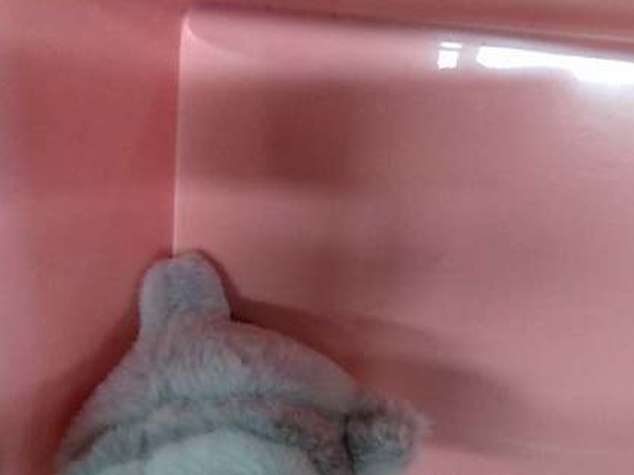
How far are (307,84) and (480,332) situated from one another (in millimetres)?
93

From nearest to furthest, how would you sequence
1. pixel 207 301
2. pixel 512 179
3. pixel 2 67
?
pixel 2 67
pixel 512 179
pixel 207 301

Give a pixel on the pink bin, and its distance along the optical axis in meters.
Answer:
[489, 261], 0.180 meters

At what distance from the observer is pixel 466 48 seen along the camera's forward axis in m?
0.17

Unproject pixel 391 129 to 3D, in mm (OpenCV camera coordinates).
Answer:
(22, -32, 178)

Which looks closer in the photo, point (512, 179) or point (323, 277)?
point (512, 179)

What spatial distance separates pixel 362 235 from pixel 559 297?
0.06 metres

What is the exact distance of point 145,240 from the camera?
0.20 meters

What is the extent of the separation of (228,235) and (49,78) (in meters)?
0.08

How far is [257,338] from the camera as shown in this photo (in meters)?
0.17

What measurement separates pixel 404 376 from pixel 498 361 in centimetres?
3.1

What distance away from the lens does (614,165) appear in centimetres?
16.4

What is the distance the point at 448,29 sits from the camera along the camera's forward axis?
16.6 cm

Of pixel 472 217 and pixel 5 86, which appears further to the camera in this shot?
pixel 472 217

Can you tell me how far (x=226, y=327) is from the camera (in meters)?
0.18

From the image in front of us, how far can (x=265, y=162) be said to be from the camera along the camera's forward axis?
0.19 metres

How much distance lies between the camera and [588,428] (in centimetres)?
18.4

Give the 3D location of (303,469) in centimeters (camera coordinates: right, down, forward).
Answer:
(-0.4, 6.1, 15.0)
